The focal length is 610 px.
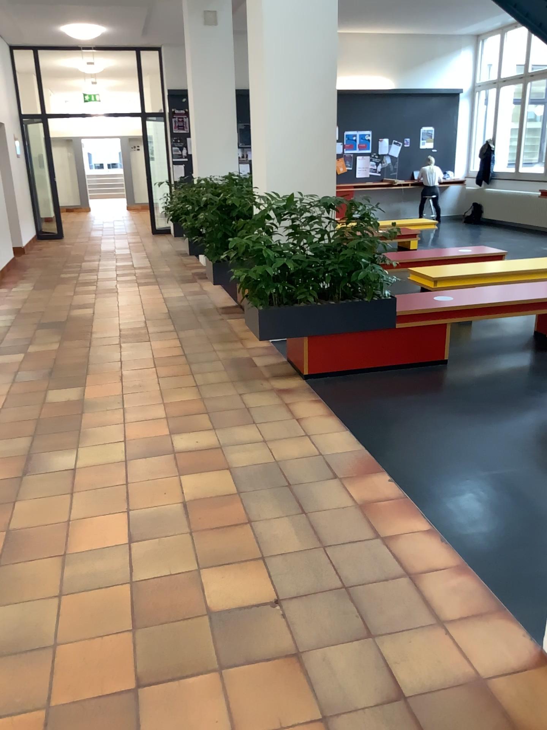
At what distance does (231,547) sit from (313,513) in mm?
426

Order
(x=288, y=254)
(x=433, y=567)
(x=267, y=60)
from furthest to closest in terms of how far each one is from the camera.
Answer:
1. (x=267, y=60)
2. (x=288, y=254)
3. (x=433, y=567)

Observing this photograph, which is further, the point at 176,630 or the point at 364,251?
the point at 364,251

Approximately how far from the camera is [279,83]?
4.58 metres

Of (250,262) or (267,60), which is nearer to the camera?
(250,262)

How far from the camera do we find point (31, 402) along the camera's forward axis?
13.1ft

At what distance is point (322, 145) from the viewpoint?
4801 millimetres

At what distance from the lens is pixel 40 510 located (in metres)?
2.74

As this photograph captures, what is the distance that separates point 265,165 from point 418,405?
7.42ft

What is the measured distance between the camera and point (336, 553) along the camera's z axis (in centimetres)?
239

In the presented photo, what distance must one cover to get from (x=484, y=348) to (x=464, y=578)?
114 inches

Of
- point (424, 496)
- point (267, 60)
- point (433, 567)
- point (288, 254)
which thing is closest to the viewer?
point (433, 567)

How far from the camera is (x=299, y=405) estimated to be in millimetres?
3852

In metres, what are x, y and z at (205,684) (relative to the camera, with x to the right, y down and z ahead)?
(-0.20, 0.98, 1.81)

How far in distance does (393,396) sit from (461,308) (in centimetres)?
102

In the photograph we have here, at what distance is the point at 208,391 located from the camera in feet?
13.4

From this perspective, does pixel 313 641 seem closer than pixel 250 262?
Yes

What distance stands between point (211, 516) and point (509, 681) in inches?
52.5

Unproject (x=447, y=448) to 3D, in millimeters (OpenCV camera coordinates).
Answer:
(935, 484, 3234)

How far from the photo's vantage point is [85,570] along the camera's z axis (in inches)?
91.3

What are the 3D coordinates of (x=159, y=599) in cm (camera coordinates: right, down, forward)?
(-40, 86, 216)

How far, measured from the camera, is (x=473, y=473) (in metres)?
2.96

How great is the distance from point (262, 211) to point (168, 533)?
2.52 metres
